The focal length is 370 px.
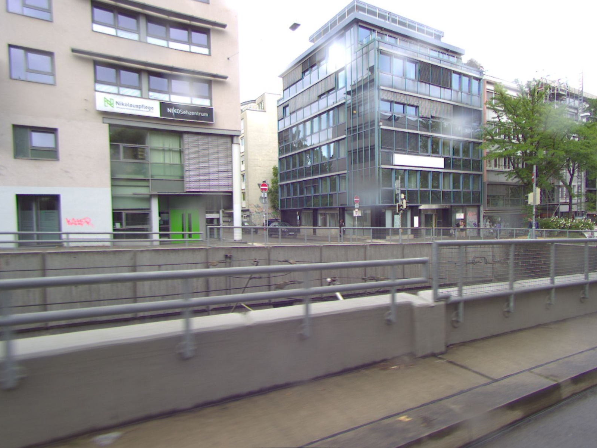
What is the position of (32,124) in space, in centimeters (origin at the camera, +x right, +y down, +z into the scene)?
(-1311, -474, 1819)

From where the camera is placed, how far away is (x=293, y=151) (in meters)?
42.2

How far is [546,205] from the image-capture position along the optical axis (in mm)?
44692

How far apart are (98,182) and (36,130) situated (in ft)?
11.8

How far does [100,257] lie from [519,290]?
918cm

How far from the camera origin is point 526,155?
33944 mm

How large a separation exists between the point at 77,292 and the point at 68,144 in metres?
12.9

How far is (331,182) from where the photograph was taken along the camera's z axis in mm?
38457

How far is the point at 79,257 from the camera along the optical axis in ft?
30.0

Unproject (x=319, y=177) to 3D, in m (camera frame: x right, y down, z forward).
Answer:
(2.22, -4.60, 37.75)

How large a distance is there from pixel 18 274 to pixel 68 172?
40.2ft

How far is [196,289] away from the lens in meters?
10.7

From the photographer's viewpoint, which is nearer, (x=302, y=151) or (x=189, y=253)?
(x=189, y=253)

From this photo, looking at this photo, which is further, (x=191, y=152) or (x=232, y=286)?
(x=191, y=152)

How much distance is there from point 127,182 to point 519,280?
20533 millimetres

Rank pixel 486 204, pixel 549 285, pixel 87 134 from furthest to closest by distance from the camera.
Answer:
1. pixel 486 204
2. pixel 87 134
3. pixel 549 285

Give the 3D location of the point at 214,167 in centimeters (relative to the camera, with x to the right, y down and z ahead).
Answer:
(-530, -347, 2327)

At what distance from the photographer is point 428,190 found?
33.7 metres

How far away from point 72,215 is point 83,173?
2175 millimetres

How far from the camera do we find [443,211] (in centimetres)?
3574

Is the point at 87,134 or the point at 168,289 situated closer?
the point at 168,289

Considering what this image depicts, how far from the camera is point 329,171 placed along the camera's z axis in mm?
35729

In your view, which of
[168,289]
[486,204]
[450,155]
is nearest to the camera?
[168,289]
